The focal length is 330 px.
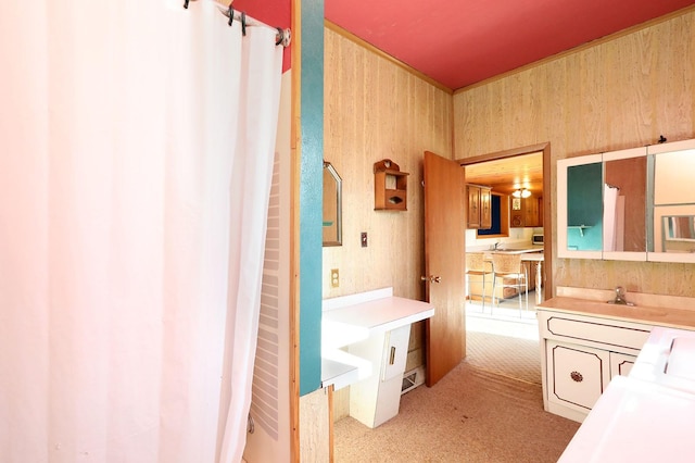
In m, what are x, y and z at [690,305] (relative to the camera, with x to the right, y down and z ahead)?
(2.10, 0.46, 2.03)

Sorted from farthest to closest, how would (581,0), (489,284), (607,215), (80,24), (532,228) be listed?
(532,228) → (489,284) → (607,215) → (581,0) → (80,24)

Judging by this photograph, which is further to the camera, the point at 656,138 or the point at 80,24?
the point at 656,138

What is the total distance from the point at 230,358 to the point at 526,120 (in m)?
2.77

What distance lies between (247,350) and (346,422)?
4.47 feet

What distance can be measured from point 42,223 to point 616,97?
3101 millimetres

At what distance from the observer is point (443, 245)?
2.81 meters

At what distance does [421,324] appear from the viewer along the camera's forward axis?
2.76m

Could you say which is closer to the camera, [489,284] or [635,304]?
[635,304]

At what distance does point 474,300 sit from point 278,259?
5.15 meters

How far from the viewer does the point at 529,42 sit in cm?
233

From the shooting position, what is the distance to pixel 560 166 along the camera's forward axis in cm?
245

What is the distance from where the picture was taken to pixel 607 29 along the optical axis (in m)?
2.21

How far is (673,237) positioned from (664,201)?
23 centimetres

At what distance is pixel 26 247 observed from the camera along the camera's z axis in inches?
31.0

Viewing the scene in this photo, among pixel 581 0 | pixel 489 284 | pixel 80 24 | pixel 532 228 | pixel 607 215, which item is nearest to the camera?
pixel 80 24

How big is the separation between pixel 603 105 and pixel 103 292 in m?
3.02

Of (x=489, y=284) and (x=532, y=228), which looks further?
(x=532, y=228)

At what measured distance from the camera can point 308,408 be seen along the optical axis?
3.97ft

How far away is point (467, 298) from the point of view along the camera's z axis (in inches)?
222

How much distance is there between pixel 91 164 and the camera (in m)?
0.85

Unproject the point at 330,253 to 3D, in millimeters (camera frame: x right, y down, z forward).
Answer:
(-108, 143, 2127)

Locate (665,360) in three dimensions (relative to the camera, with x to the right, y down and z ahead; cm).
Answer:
(110, 44, 114)
